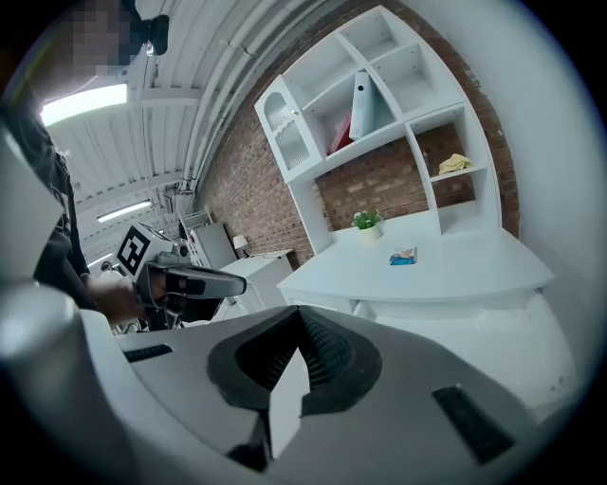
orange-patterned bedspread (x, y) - not found
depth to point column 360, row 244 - 0.82 m
